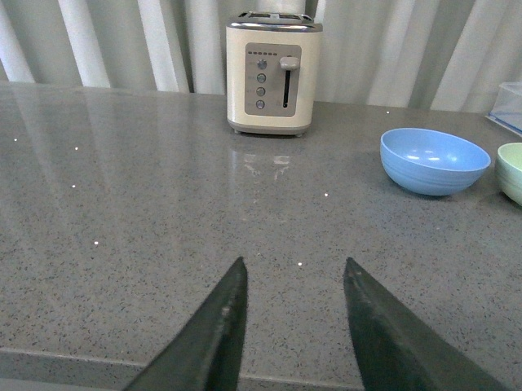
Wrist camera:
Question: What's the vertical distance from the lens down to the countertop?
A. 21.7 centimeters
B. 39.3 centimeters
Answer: A.

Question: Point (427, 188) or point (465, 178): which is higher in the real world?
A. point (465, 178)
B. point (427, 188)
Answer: A.

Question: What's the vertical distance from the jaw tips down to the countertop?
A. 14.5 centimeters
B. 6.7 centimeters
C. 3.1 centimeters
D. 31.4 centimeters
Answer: A.

